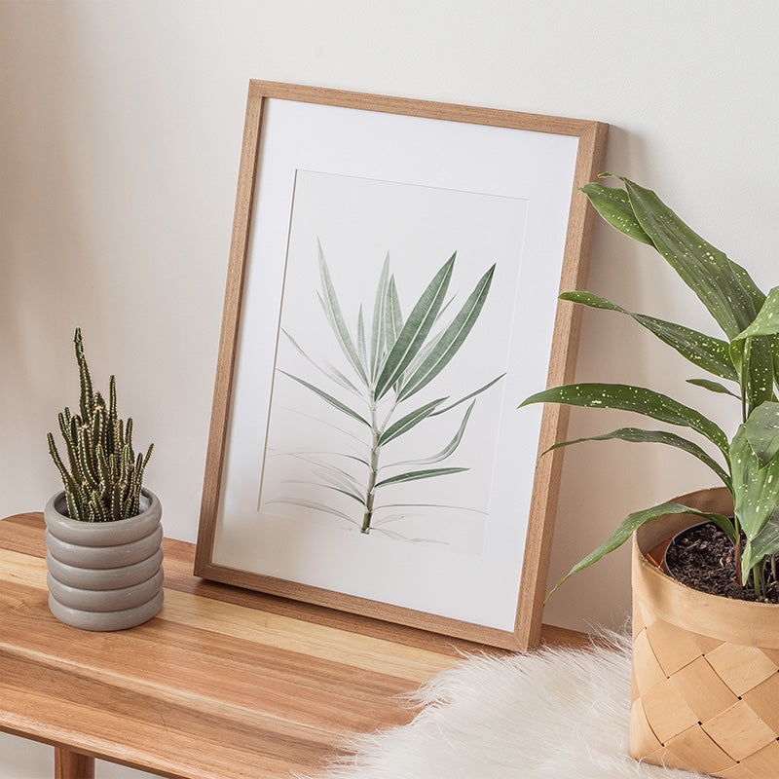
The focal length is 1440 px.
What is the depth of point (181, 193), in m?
1.295
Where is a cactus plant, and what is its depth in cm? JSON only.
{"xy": [98, 455], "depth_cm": 119.5}
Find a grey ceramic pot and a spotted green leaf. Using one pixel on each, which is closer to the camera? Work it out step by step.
Grey ceramic pot: at (104, 567), depth ≈ 118.1 cm
Spotted green leaf: at (635, 405), depth ≈ 102.1 cm
Comparison: 102.1 < 118.1
Closer: spotted green leaf
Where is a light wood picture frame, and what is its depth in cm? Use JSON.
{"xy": [393, 326], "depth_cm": 122.0}
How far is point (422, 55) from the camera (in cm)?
119.9
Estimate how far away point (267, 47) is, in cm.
123.8
